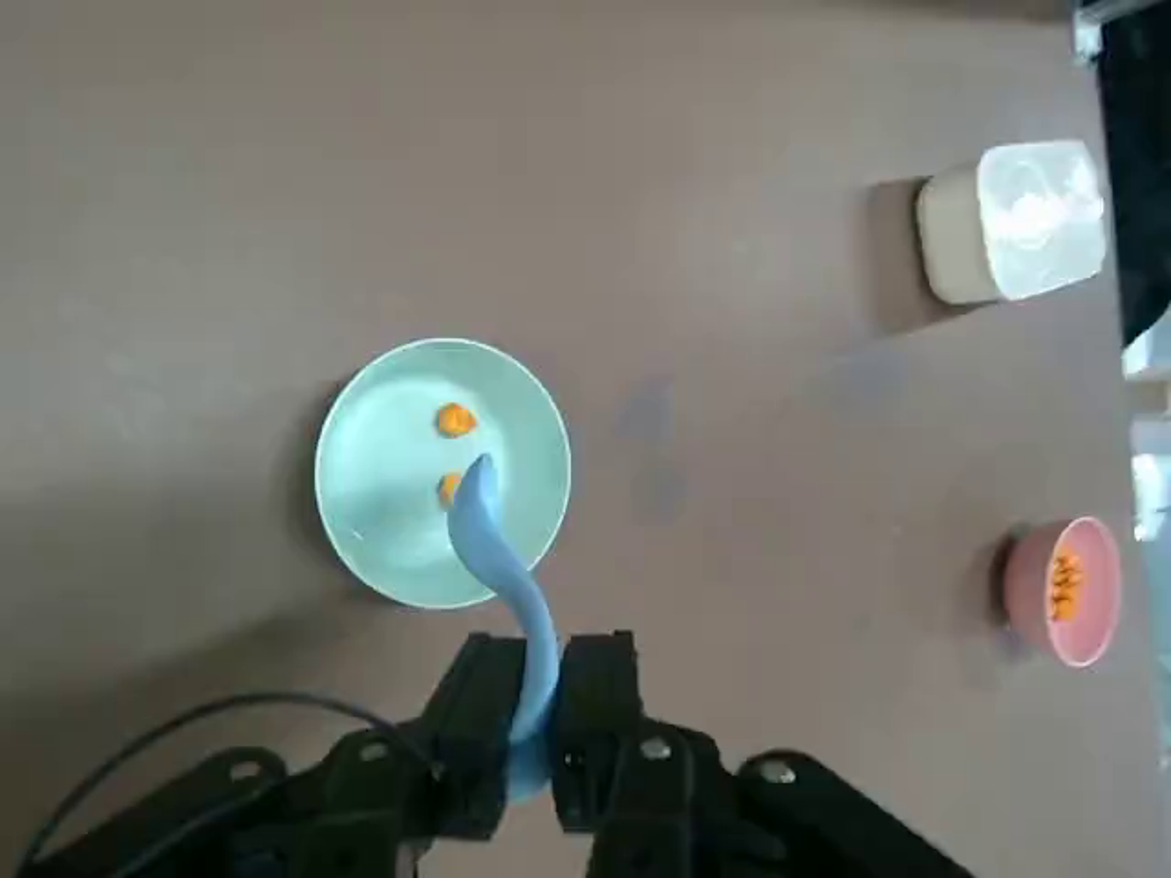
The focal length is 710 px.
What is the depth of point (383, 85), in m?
0.34
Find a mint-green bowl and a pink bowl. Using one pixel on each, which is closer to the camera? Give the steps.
Mint-green bowl: pixel (385, 458), depth ≈ 34.0 cm
Pink bowl: pixel (1080, 641), depth ≈ 66.1 cm
Comparison: 34.0 < 66.1
Answer: mint-green bowl
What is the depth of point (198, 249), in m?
0.30
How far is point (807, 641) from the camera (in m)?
0.51
